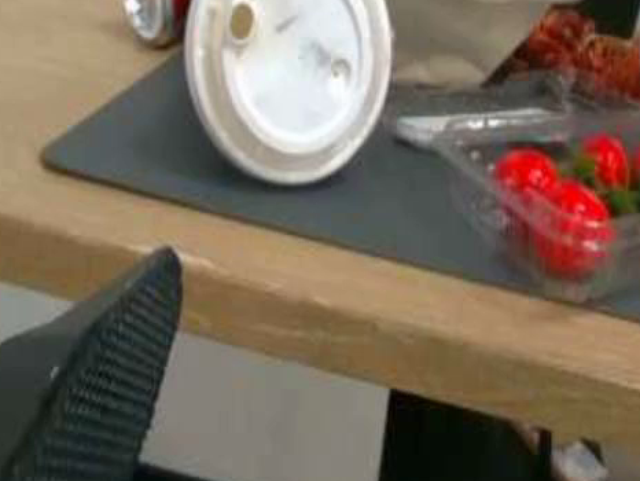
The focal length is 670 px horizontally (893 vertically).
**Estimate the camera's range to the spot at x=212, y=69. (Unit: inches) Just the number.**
10

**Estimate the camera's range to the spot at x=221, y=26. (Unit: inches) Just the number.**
10

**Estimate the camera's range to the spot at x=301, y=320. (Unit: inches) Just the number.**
9

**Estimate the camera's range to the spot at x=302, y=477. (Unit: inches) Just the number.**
42

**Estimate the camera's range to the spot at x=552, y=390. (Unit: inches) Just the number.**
9

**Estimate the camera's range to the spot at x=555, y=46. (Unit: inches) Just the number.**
18

